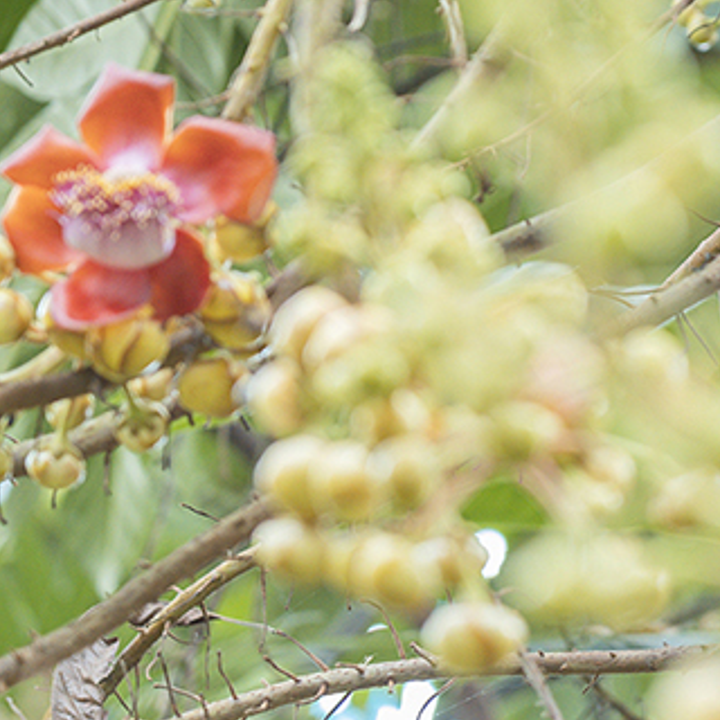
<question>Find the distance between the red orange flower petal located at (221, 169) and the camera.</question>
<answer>751 millimetres.</answer>
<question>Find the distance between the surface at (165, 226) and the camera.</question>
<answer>741 millimetres.</answer>
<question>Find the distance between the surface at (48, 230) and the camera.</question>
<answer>753 millimetres.</answer>
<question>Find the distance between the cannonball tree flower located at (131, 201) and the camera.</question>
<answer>739 millimetres.</answer>
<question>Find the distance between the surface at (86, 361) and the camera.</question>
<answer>727 millimetres.</answer>
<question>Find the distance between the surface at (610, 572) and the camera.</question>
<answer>604 millimetres.</answer>
